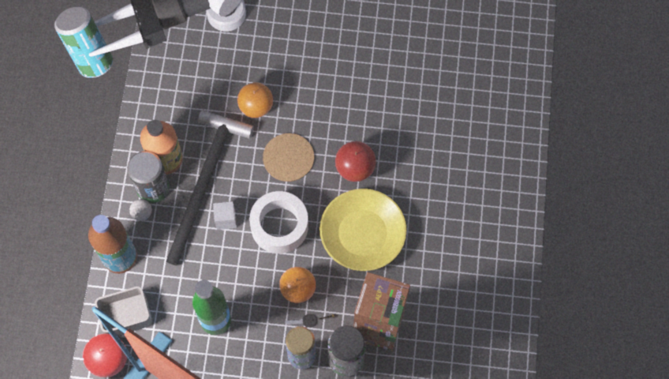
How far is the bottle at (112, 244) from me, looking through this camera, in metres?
Estimated at 2.19 meters.
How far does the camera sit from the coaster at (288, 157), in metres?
Looks like 2.42 meters.
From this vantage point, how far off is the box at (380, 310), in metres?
Roughly 2.10 meters.
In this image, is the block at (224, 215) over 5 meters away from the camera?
No
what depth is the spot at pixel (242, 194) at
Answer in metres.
Maybe 2.39 meters.
